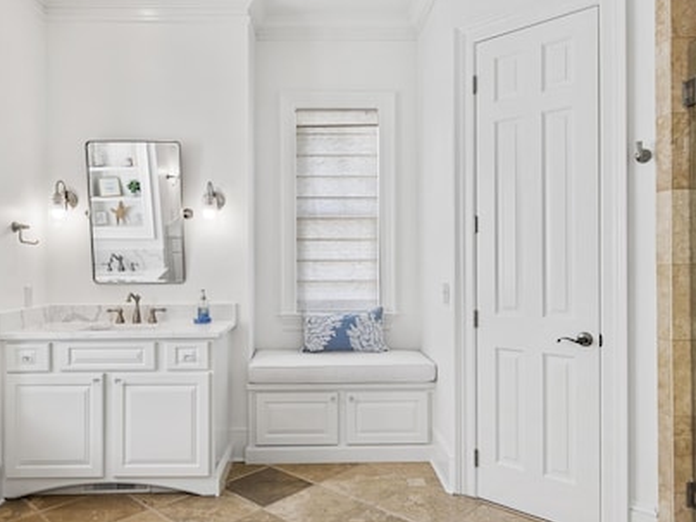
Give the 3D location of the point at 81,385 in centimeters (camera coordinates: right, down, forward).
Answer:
(-145, 67, 285)

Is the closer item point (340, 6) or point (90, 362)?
point (90, 362)

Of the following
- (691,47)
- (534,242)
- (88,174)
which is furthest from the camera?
(88,174)

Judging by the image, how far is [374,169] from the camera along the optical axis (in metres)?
3.96

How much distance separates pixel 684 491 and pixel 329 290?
237cm

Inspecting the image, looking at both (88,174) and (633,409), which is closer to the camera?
(633,409)

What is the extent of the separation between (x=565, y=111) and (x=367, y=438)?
88.0 inches

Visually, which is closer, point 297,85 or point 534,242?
point 534,242

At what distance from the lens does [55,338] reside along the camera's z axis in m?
2.85

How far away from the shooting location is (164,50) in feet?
11.4

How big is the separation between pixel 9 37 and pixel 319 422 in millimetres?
2947

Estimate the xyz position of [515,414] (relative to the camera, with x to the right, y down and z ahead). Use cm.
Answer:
(85, 78, 278)

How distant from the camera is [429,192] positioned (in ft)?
11.8

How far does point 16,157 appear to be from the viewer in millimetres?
3059

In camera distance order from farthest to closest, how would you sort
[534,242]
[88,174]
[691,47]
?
[88,174] → [534,242] → [691,47]

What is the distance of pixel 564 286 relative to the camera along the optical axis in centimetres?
261

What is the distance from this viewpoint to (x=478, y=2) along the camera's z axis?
2.89 m

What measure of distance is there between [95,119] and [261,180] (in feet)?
3.83

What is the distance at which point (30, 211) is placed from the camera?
3224 mm

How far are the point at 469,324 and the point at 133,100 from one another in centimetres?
256

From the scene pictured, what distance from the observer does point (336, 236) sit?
3.94 metres

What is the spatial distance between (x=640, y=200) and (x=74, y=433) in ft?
9.99

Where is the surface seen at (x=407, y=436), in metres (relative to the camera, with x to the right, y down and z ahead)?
(0.38, 1.13, 3.47)
